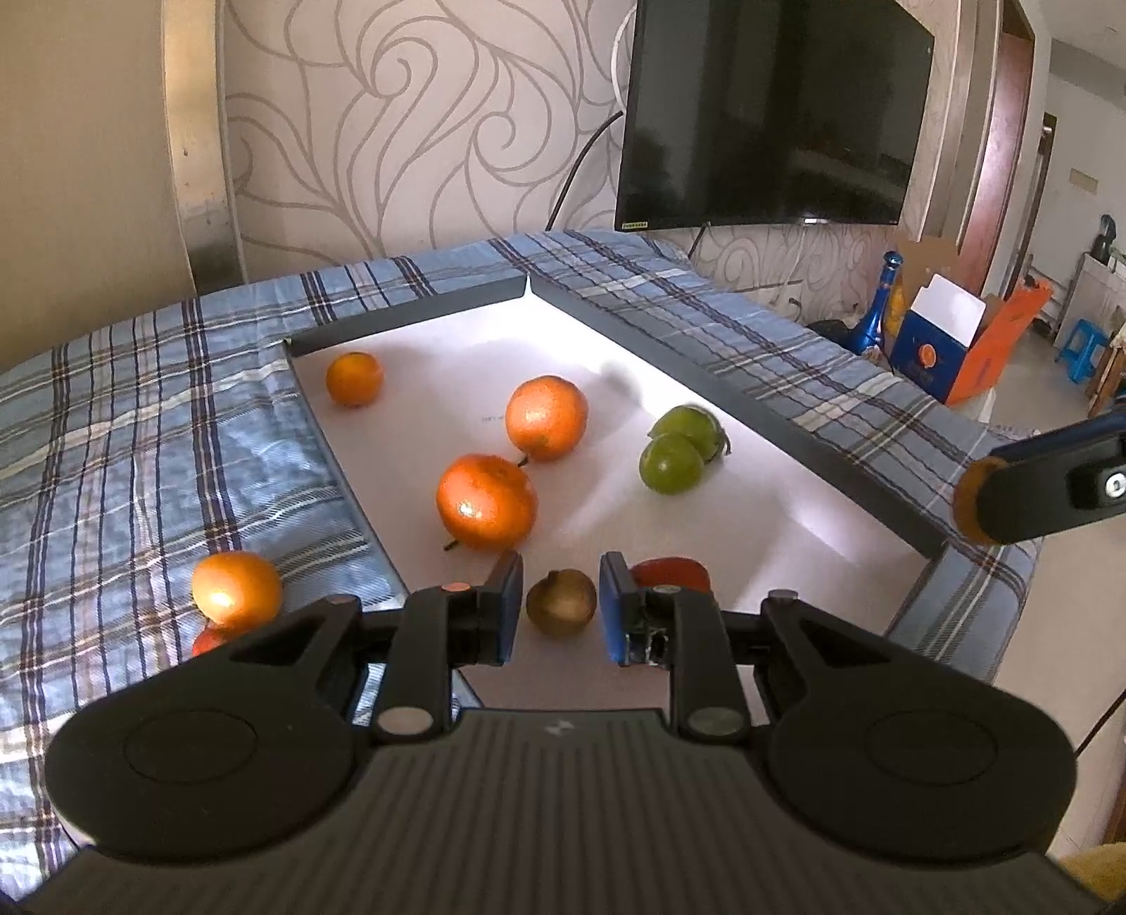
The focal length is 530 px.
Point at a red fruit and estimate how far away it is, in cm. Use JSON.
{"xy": [674, 570], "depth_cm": 16.3}
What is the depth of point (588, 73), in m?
0.569
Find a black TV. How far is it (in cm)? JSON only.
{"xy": [764, 109], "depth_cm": 63.9}
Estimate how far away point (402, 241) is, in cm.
58.7
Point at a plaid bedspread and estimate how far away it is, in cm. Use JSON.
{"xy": [158, 443], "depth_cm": 25.5}
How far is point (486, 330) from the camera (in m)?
0.349
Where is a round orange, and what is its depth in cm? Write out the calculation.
Position in the image: (486, 500)
Edges: (435, 499), (537, 504)
Size in the image = sqrt((537 - 435)**2 + (504 - 499)**2) = 102 px
Physical size ~ 3.9 cm
Depth = focal length * physical size / size in the image = 530 * 3.9 / 102 = 20.3 cm
